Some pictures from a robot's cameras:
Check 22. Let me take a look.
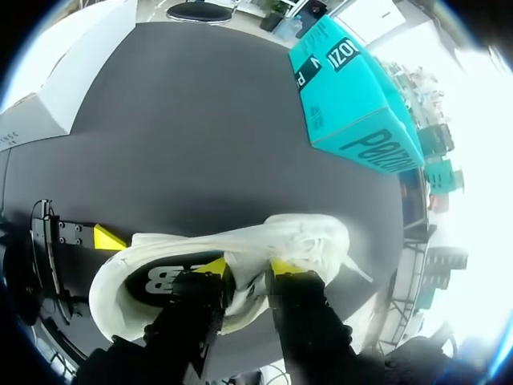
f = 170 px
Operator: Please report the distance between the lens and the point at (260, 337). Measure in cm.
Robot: 19.1 cm
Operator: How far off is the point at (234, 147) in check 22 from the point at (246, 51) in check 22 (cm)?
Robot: 23.7 cm
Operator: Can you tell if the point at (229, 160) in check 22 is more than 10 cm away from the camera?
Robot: Yes
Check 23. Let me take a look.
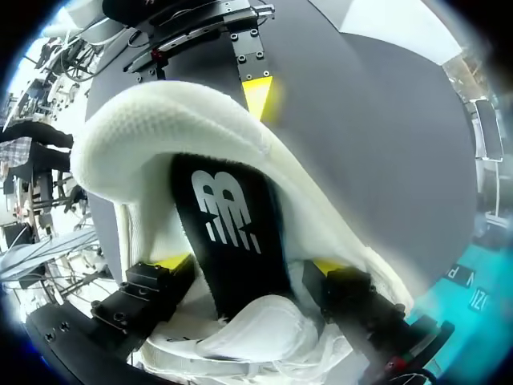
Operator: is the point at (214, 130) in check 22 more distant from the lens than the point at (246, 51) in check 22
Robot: No
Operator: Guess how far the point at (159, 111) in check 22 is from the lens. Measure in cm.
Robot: 17.9 cm
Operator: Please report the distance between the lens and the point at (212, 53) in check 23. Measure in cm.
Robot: 12.5 cm
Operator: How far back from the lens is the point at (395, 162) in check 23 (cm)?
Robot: 11.9 cm
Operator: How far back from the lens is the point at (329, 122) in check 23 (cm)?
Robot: 12.3 cm
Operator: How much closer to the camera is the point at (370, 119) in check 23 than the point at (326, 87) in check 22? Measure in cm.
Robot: 10.6 cm
